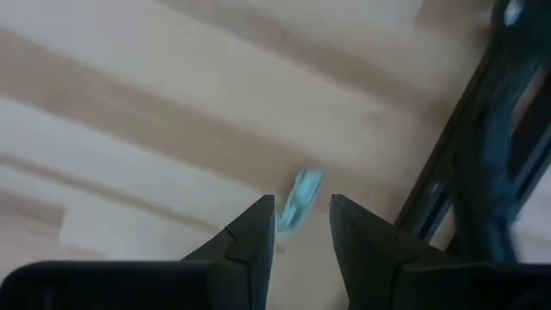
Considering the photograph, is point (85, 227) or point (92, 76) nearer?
point (92, 76)

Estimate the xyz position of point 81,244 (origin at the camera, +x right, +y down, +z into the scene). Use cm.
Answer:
(-14.1, 6.3, 20.0)

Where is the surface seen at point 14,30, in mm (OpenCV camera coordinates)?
(-153, -74, 163)

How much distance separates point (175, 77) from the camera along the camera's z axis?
0.586 ft

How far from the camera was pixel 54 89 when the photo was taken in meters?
0.17

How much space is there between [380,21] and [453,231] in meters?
0.16

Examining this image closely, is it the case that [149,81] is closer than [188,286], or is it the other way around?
[188,286]

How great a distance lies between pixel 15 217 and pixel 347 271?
0.741 feet

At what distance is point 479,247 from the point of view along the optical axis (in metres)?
0.15

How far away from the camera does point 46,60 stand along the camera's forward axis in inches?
6.63

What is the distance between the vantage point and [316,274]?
0.23 meters

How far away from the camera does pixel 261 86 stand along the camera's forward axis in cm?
18.6

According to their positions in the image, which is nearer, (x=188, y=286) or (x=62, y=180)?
(x=188, y=286)

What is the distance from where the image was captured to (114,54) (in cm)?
17.2

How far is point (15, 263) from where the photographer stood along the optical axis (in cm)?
19.8

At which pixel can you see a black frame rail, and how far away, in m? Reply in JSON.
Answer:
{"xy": [482, 172], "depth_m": 0.177}

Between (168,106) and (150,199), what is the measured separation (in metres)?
0.07

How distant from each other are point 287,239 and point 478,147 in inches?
5.81
